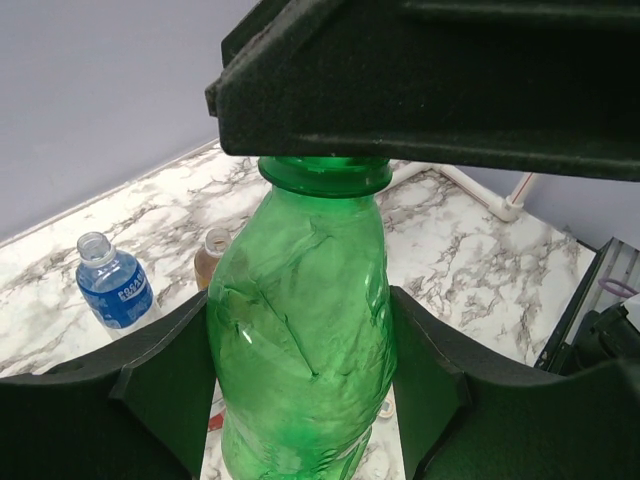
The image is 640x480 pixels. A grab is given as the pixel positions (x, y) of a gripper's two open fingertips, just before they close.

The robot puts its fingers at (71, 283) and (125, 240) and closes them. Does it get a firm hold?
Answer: Yes

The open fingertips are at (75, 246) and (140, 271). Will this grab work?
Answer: Yes

